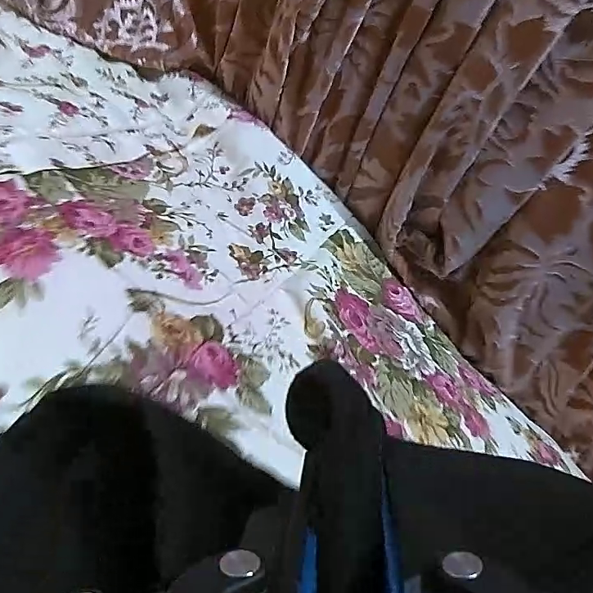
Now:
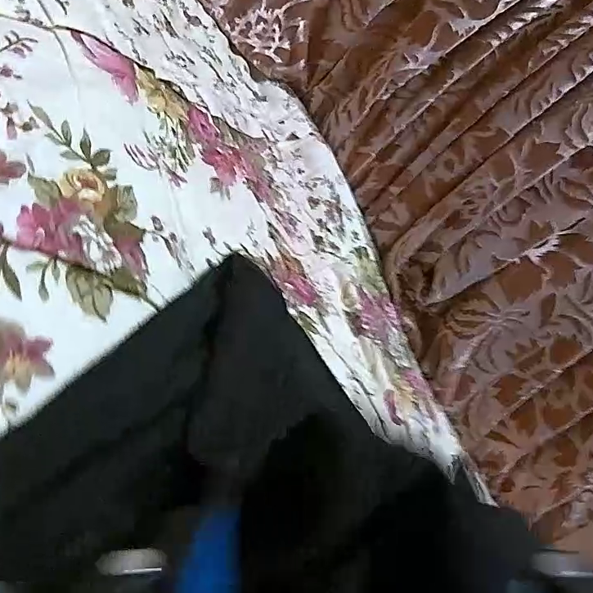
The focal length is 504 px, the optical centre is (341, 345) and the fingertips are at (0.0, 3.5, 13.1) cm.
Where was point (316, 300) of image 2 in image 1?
[240, 369]
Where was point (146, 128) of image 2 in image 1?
out of view
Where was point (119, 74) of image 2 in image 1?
out of view
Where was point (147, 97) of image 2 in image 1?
out of view
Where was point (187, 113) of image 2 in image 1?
out of view
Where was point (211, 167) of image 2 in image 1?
out of view
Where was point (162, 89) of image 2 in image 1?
out of view
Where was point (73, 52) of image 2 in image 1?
out of view
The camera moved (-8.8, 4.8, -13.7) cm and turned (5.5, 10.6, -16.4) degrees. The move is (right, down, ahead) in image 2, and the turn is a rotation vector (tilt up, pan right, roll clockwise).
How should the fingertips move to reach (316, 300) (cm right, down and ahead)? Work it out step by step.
Match in image 1: (240, 369)
Lens distortion: small
With the camera's turn undone = (240, 369) rotated by (-5.5, -10.6, 16.4) degrees = (128, 375)
Parallax in x = 128 - 316 = -188 px
Pixels from centre = 128 - 341 = -213 px
Depth = (focal length × move right - pixels from centre × move ahead) / parallax = (504 × (-8.8) - (-213) × (-13.7)) / (-188) = (-4435.2 - 2918.1) / (-188) = -7353.3 / (-188) = 39.1 cm
Right of the camera = (x - centre x) × depth / focal length = (316 - 341) × 39.1 / 504 = -1.9 cm
Down from the camera = (y - centre y) × depth / focal length = (300 - 345) × 39.1 / 504 = -3.5 cm
From the fingertips = (right, down, depth) - fingertips = (-1.9, -3.5, 39.1) - (0.0, 3.5, 13.1) = (-1.9, -7.0, 26.0) cm
Between the fingers? no
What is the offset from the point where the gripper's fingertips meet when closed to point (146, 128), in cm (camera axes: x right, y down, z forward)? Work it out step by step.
Match in image 1: out of view, so can't triangulate
Depth ≈ 21.0 cm
Right of the camera ≈ -9.3 cm
Down from the camera ≈ -10.3 cm
From the fingertips = (right, down, depth) - fingertips = (-9.3, -10.3, 21.0) - (0.0, 3.5, 13.1) = (-9.3, -13.8, 7.9) cm
Between the fingers? no
